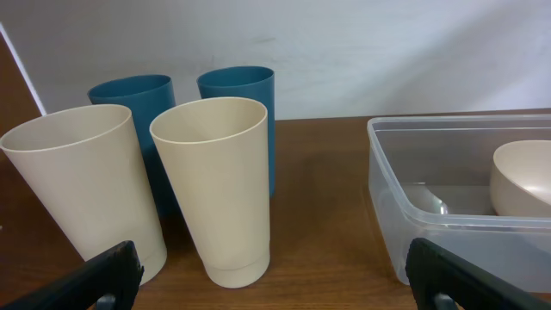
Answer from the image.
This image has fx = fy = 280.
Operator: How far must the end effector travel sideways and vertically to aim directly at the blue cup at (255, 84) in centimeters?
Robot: 2.1 centimetres left, then 1.1 centimetres up
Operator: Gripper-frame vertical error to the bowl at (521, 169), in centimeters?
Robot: 9.3 centimetres down
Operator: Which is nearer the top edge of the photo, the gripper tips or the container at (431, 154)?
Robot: the container at (431, 154)
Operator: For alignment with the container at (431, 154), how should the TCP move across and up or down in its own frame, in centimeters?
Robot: 20.5 centimetres right, then 8.8 centimetres down
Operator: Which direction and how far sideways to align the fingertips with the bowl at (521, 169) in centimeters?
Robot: 30.3 centimetres right
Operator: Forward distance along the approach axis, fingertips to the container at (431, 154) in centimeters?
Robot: 26.0 centimetres
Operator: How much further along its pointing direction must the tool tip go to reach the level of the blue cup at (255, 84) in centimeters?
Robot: 21.9 centimetres
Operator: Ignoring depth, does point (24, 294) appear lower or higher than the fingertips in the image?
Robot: lower
